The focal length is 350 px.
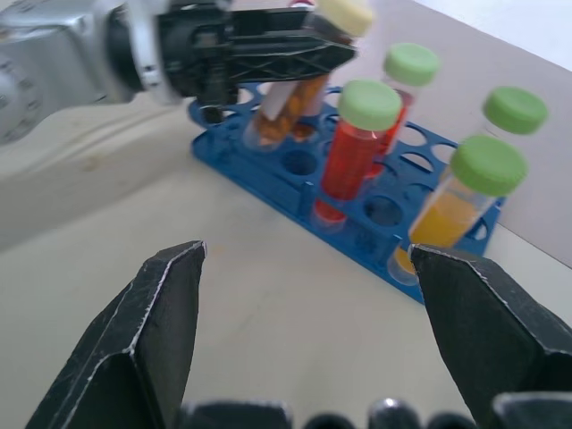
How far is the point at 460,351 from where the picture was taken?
3.07 inches

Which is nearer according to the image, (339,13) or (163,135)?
(339,13)

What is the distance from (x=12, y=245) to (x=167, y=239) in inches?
3.89

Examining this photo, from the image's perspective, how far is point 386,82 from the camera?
0.238m

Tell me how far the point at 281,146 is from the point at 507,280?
8.57 inches

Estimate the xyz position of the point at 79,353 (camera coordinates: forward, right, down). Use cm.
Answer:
(5.9, -3.4, 2.3)

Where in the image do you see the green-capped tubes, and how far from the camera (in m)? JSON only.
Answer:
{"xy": [465, 191], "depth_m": 0.186}

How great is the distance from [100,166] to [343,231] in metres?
0.202

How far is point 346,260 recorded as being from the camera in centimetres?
26.8

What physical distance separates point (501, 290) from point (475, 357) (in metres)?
0.016

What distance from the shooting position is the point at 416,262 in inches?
3.90

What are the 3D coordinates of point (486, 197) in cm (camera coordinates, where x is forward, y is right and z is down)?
(18.5, 10.9, -0.8)

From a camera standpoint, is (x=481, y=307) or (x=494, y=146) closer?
(x=481, y=307)

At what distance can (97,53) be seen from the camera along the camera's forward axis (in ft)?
0.640

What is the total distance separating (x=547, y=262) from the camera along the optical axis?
29.4 cm

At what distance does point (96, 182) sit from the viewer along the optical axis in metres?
0.275

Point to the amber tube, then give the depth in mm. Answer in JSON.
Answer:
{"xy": [290, 105], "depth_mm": 242}

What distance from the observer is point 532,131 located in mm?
211

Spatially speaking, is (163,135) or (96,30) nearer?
(96,30)
